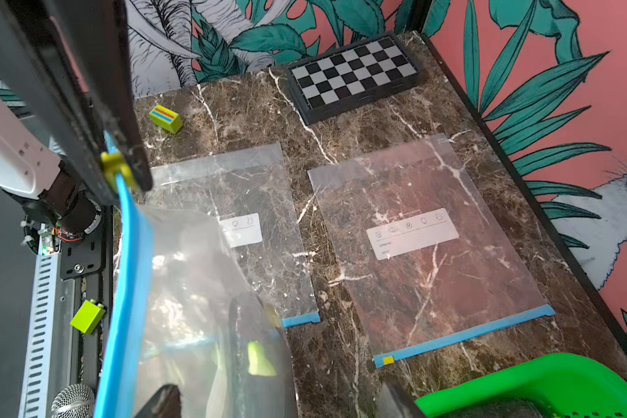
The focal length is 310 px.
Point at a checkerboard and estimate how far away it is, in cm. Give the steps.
Location: (354, 75)
Edges: (293, 97), (410, 54)
Size in pixels = sqrt((410 - 293)**2 + (97 - 54)**2) = 125 px
Physical size ~ 25.0 cm
Distance = focal length * physical size / size in pixels = 310 * 25.0 / 125 = 62.0 cm
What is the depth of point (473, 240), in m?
0.495
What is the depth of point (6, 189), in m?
0.407
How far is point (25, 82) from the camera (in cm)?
8.5
